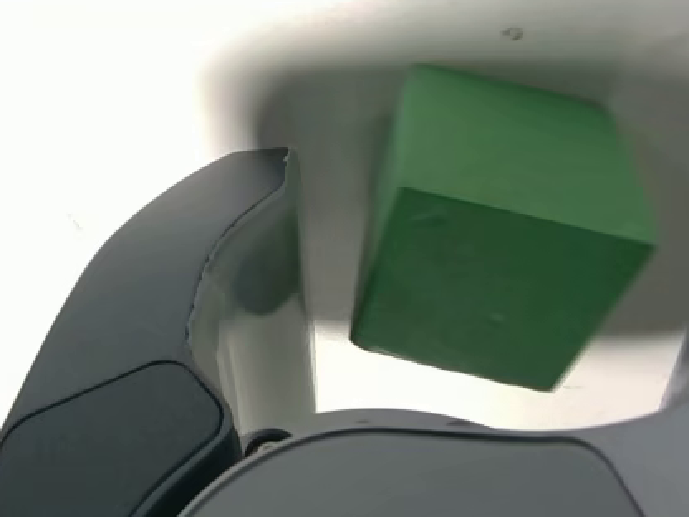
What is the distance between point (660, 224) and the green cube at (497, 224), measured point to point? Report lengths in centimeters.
about 6.5 cm

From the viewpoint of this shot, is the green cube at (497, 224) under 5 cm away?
no

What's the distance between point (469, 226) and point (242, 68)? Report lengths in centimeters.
about 6.0 cm

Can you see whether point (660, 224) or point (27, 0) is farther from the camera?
point (660, 224)

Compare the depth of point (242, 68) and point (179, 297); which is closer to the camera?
point (179, 297)

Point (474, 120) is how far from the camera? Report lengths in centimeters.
about 11.0 cm

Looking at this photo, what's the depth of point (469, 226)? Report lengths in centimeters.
about 9.8 cm

